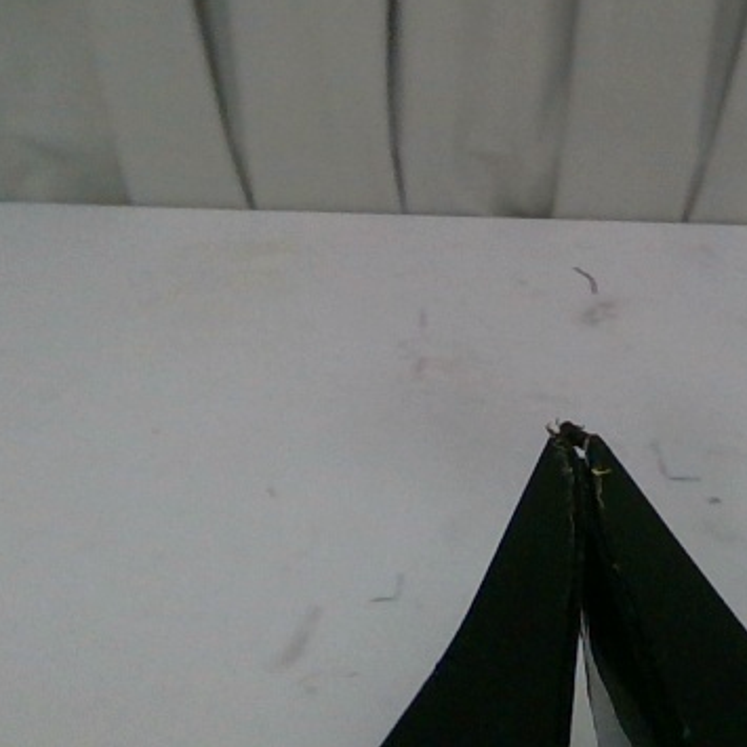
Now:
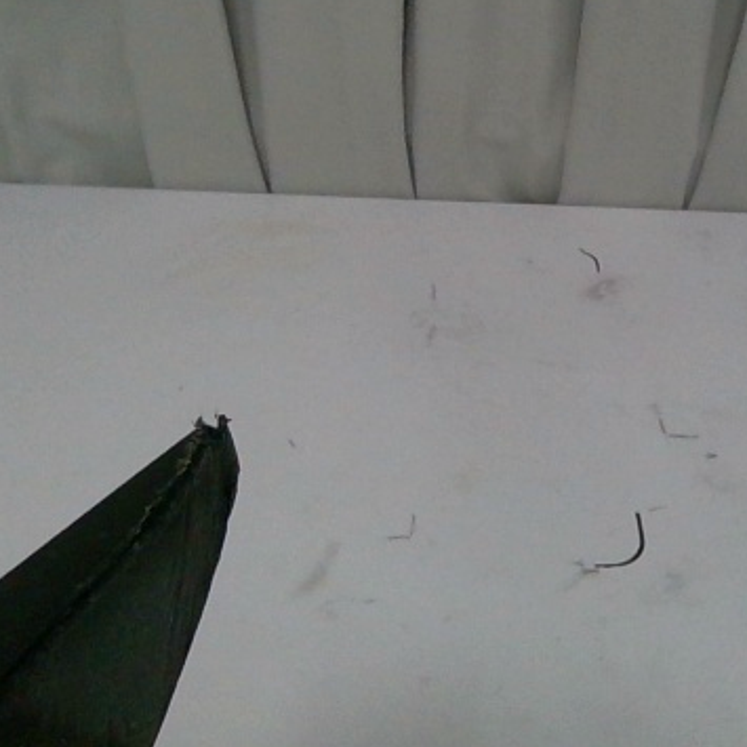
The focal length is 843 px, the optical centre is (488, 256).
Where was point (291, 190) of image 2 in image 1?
[273, 206]
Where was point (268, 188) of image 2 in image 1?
[250, 204]
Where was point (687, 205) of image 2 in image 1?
[687, 218]
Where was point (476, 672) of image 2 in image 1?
out of view
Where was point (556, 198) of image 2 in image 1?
[550, 213]
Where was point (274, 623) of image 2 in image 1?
[251, 702]
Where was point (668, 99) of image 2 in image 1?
[666, 111]
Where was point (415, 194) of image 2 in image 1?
[403, 209]
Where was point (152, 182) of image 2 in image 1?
[128, 198]
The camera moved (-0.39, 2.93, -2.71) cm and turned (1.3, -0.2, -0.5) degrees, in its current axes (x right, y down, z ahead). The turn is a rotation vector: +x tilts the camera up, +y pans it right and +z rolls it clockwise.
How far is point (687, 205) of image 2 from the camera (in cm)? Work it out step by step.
Same point in image 1: (687, 218)
Lens distortion: small
With the camera's turn undone = (687, 218) rotated by (-1.3, 0.2, 0.5) degrees = (690, 239)
Parallax in y = 239 - 205 = 34 px
Pixels from centre = 239 - 256 = -17 px
Depth = (focal length * move down - pixels from centre * move ahead) / parallax = (843 * 2.93 - (-17) * (-2.71)) / 34 = (2469.99 - 46.07) / 34 = 2423.92 / 34 = 71.3 cm
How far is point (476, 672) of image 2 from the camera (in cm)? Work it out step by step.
Same point in image 1: out of view, so can't triangulate
Depth ≈ 34.8 cm
